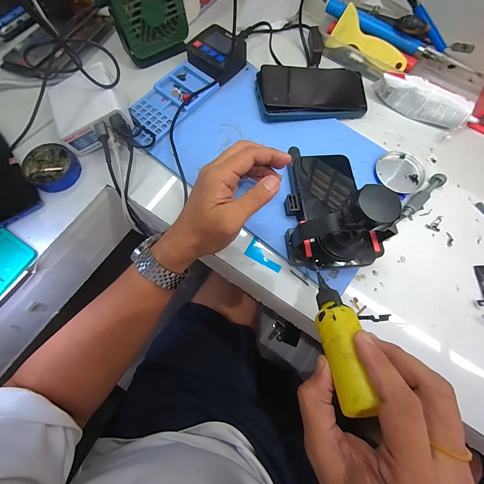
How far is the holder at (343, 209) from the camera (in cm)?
26.8
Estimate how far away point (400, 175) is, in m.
0.333
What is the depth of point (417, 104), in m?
0.344
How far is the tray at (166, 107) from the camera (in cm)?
35.7
